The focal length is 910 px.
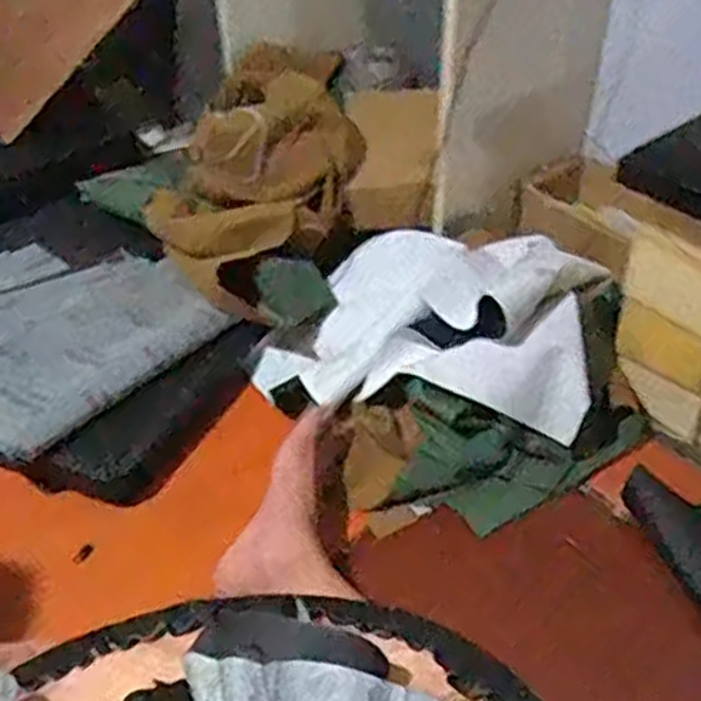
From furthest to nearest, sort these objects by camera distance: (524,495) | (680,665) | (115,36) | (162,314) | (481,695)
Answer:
(115,36), (162,314), (524,495), (680,665), (481,695)

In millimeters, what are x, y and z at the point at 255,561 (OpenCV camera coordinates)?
(-94, 209, 887)

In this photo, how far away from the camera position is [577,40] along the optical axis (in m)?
1.237

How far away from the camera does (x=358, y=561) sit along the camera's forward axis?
1.004 metres

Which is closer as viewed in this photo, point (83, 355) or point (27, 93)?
point (83, 355)

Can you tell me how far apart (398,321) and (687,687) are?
0.511 metres

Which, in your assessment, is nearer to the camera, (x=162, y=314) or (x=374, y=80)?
(x=162, y=314)

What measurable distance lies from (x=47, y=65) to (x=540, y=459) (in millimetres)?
1049

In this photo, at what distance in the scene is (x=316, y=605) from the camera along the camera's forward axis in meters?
0.714

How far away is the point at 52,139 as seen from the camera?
5.045 feet

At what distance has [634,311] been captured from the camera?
1.024m

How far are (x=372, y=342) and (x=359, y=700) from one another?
551mm

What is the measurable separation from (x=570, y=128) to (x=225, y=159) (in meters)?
0.485

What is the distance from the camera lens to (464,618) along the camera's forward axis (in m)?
0.984

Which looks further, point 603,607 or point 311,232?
point 311,232

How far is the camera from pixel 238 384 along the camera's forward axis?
3.647 ft

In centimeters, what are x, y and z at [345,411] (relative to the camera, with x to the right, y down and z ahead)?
(-0.5, 7.2, 104.4)

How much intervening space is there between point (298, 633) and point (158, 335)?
1.759ft

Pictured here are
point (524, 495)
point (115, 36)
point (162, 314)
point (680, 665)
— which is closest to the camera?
point (680, 665)

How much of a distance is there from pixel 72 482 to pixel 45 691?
1.162 ft

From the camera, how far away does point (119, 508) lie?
1.009m

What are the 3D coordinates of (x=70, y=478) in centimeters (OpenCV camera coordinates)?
(-30.9, 14.4, 101.2)

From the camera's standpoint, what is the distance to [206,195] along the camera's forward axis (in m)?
1.259
